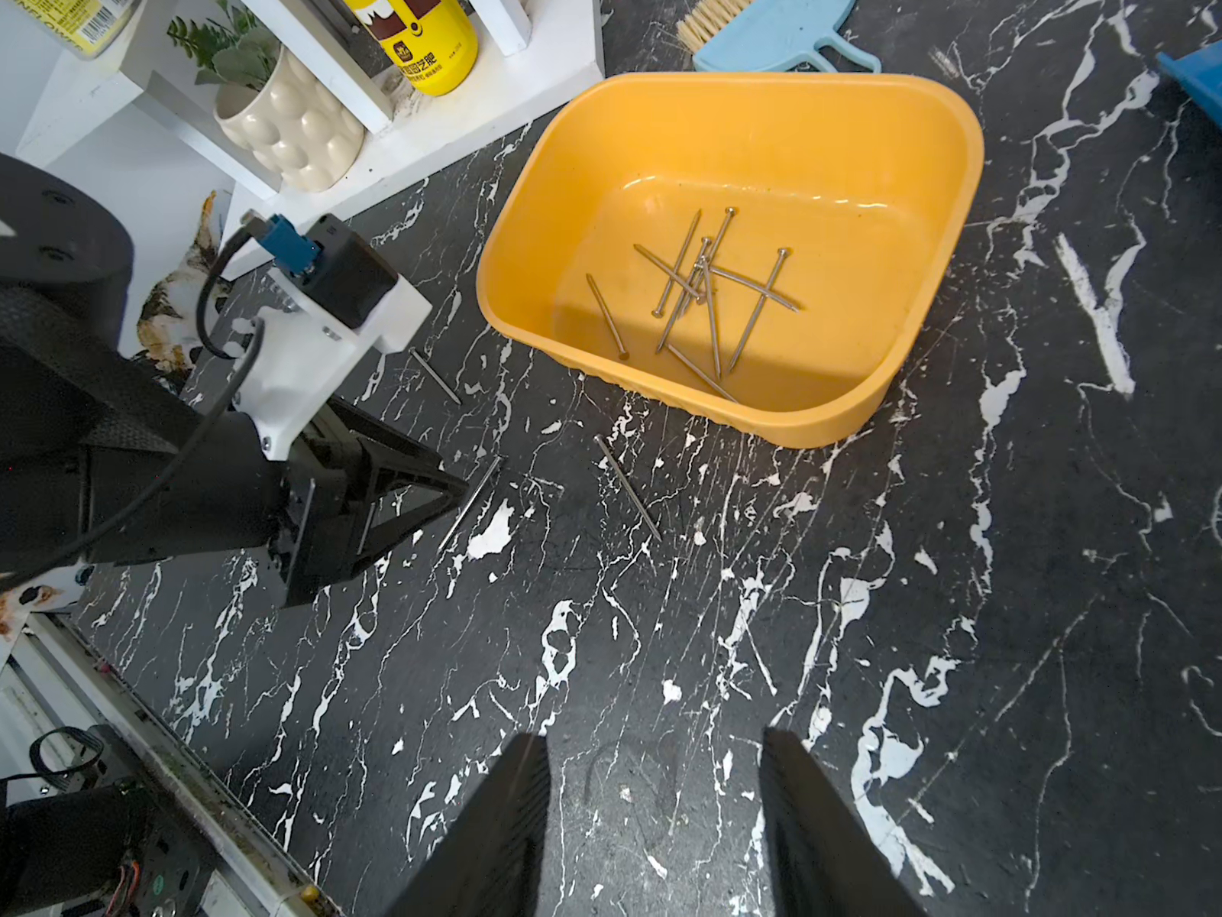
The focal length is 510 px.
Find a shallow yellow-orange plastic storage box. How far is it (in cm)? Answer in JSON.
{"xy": [935, 261], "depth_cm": 20.2}
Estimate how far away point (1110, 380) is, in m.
0.225
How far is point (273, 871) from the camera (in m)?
0.333
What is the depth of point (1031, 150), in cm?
26.7
